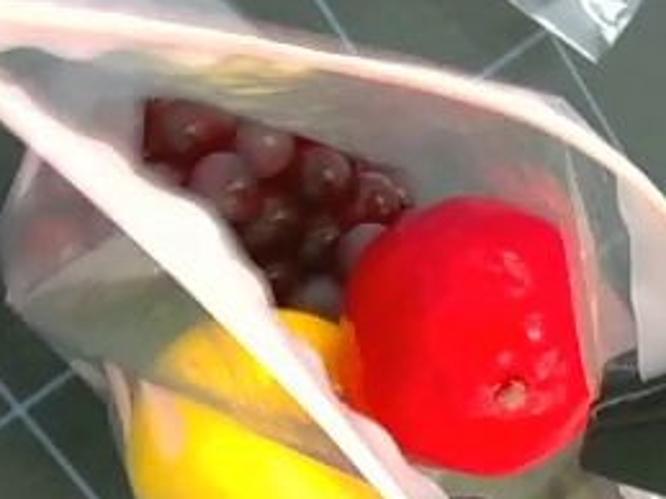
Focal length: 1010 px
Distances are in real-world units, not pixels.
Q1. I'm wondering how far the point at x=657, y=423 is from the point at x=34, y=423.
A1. Around 32.0cm.

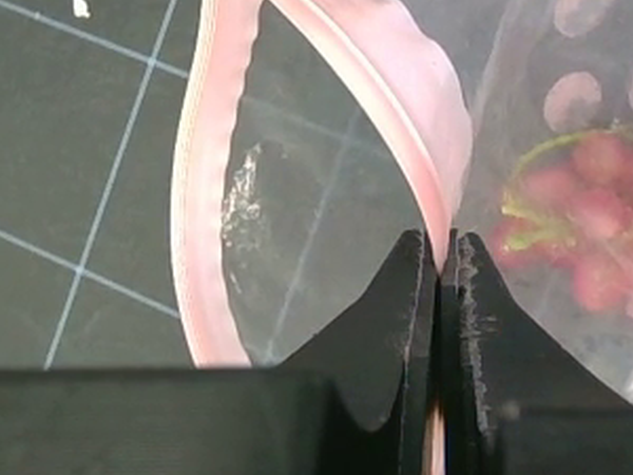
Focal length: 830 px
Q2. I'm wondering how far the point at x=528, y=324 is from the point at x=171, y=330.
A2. Around 33.3cm.

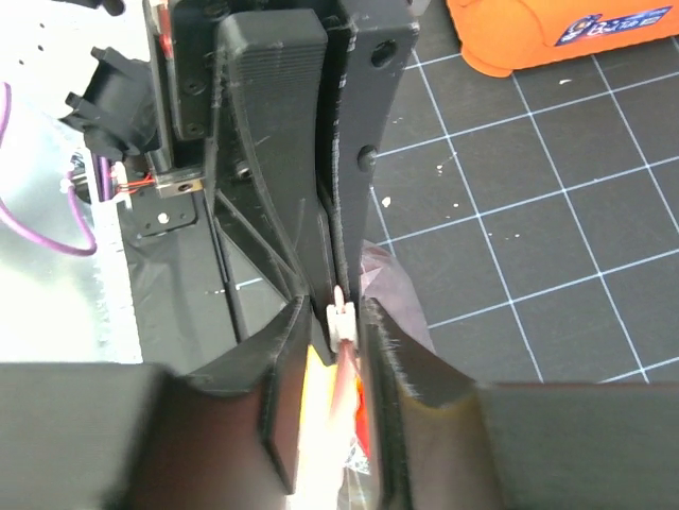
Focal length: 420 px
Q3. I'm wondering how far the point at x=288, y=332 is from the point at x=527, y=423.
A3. Around 7.8cm.

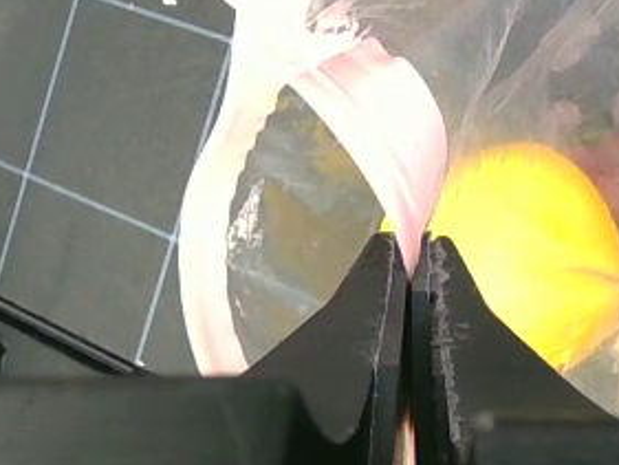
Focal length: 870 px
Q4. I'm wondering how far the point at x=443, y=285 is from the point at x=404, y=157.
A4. Around 3.2cm.

